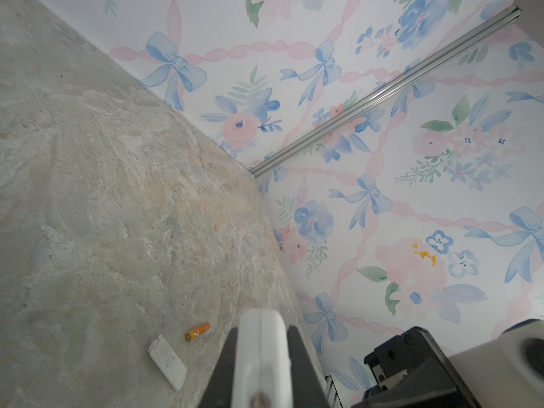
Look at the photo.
* **the surface at (321, 255) depth (from camera):** 81.1 cm
* **farther from lens, the surface at (234, 338) or the surface at (88, 254):** The surface at (88, 254)
* **further back: the surface at (232, 173) or the surface at (231, 280):** The surface at (232, 173)
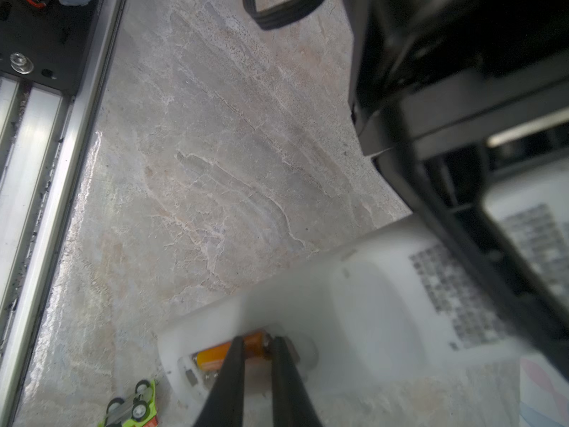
* **the surface at (105, 407) depth (from camera):** 18.4 cm
* **farther from lens, the surface at (359, 280) or the surface at (122, 346):** The surface at (122, 346)
